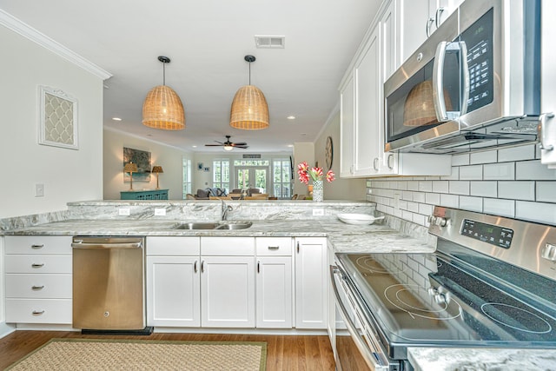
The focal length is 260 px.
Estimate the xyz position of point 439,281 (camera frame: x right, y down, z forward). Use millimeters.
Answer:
(646, 383, 1042)

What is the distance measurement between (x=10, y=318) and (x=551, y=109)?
3.29 meters

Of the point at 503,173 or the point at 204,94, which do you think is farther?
the point at 204,94

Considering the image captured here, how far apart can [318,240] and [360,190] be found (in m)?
1.37

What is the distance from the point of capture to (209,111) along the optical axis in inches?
175

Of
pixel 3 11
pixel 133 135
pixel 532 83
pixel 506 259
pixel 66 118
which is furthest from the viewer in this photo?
pixel 133 135

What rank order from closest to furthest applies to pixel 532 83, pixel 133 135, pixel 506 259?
1. pixel 532 83
2. pixel 506 259
3. pixel 133 135

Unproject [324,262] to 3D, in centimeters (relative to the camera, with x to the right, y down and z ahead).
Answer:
(35, 59, 198)

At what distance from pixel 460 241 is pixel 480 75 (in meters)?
0.84

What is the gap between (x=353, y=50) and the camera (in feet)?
7.73

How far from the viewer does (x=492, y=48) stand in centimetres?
65

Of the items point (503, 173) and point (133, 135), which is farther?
point (133, 135)

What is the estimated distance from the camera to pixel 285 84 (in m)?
3.21

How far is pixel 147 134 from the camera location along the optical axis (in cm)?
659

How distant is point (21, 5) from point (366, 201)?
10.6 feet

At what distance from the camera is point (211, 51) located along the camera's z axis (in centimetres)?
239

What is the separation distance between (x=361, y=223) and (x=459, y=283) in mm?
1207

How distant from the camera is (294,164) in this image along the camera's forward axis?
893 cm

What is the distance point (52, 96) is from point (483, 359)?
3.32 m

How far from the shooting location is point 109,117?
4.81 m

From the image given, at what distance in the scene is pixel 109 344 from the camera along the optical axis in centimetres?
194

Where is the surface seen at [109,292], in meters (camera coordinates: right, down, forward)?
(-1.30, 0.82, 2.00)

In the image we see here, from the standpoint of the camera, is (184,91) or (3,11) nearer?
(3,11)
